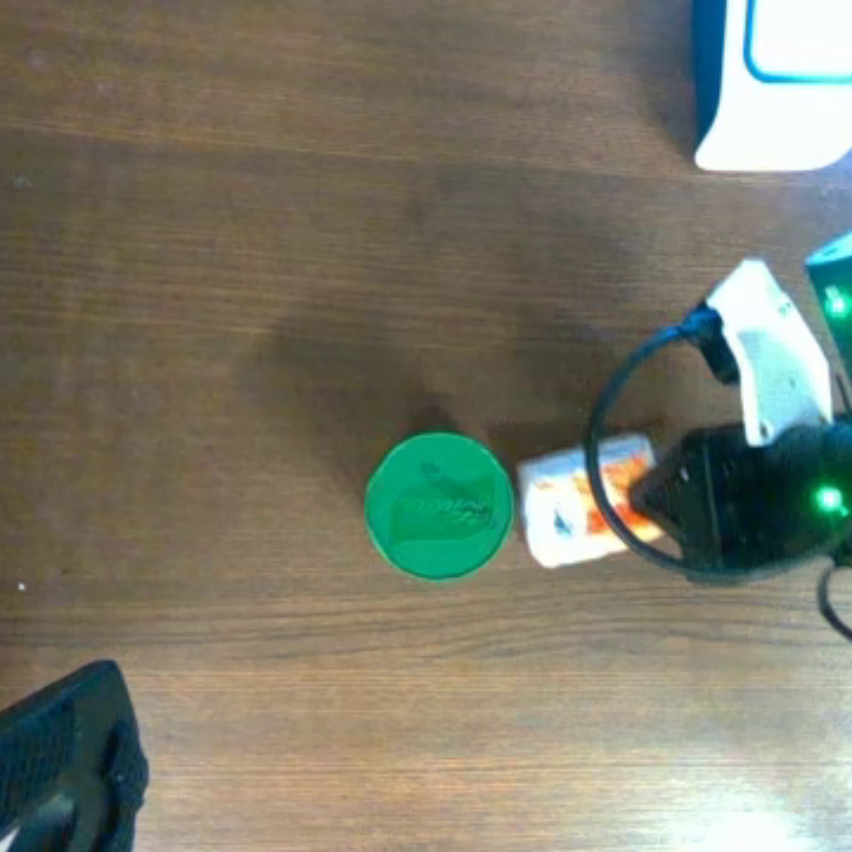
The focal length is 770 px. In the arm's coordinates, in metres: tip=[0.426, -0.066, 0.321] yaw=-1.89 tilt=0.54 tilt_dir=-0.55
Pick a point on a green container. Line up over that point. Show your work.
Green container: pixel (439, 500)
Going straight down, the gripper lands at: (438, 539)
Error right in the picture ≈ 0.001 m
Error up in the picture ≈ 0.017 m
Picture right, in the arm's axes = (cos(yaw), sin(yaw)) = (cos(-1.89), sin(-1.89)) = (-0.314, -0.949)
Picture up, in the arm's axes = (-sin(yaw), cos(yaw)) = (0.949, -0.314)
Move = error right × picture right + error up × picture up = 0.001 × (-0.314, -0.949) + 0.017 × (0.949, -0.314) = (0.016, -0.006) m
New position = tip + move = (0.426, -0.066) + (0.016, -0.006) = (0.442, -0.072) m
Length of the move = √(0.016² + (-0.006)²) = 0.017 m
Lined up before moving (within 0.02 m)? 0.017 < 0.02, so yes
